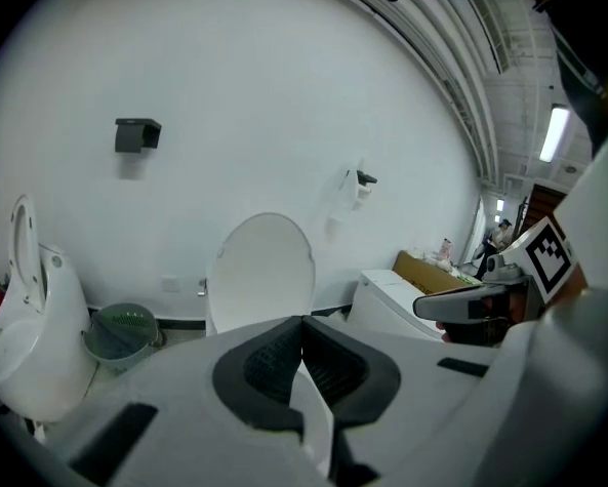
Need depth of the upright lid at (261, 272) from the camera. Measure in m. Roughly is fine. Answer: Around 0.48m.
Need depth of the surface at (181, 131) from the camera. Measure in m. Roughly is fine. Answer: Around 0.45m.
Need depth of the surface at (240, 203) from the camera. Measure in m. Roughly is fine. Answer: Around 0.68m.
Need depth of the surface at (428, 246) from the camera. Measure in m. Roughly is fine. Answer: Around 1.71m.
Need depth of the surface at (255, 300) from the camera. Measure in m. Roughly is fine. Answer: Around 0.48m.
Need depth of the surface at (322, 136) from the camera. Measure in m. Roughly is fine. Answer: Around 0.71m.
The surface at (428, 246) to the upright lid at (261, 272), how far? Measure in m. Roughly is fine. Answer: Around 2.13m.
